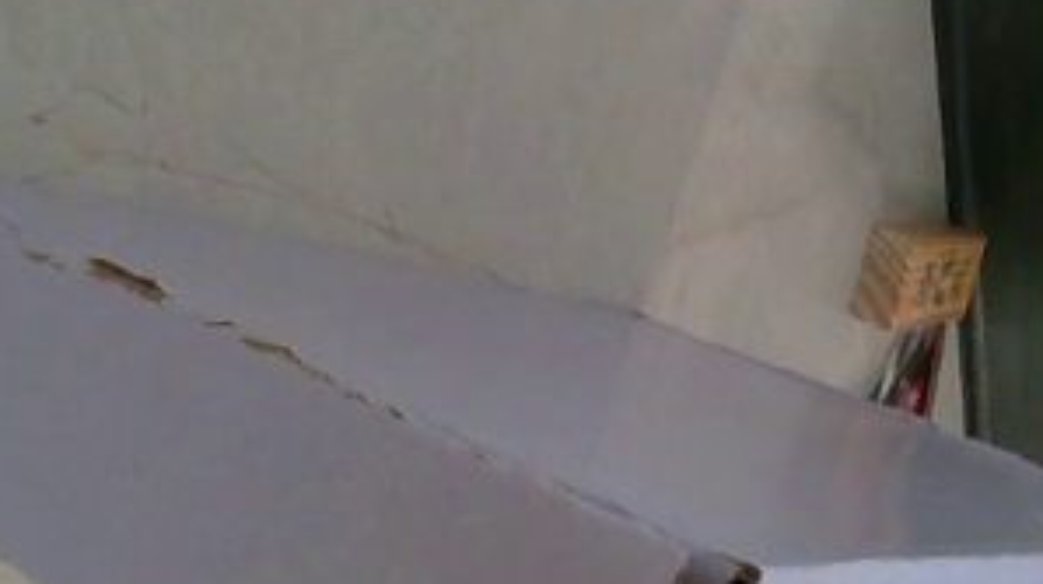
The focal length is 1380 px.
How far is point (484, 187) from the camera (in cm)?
26.5
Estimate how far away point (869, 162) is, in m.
0.40
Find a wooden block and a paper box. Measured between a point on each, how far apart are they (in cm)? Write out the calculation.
Wooden block: pixel (918, 271), depth ≈ 41.4 cm
Paper box: pixel (376, 498), depth ≈ 10.5 cm
Offset across the image ≈ 12.4 cm
Depth offset = 41.4 − 10.5 = 30.9 cm
Total distance = √(offset across the image² + depth offset²) = √(12.4² + 30.9²) = 33.3 cm
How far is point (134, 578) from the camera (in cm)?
12.0
